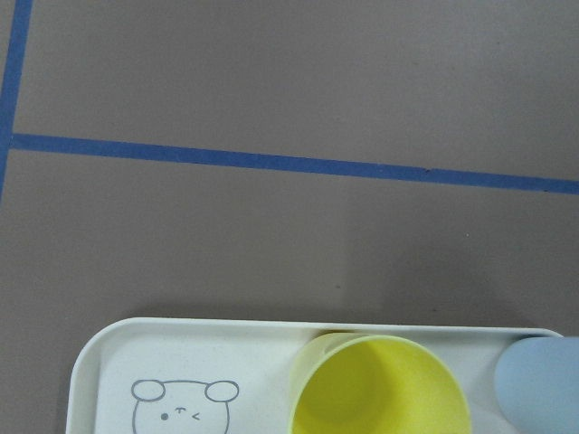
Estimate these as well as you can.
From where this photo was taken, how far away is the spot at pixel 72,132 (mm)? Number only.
256
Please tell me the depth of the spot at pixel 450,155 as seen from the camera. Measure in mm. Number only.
287
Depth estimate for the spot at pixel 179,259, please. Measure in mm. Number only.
253
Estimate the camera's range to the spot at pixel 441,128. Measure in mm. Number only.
289
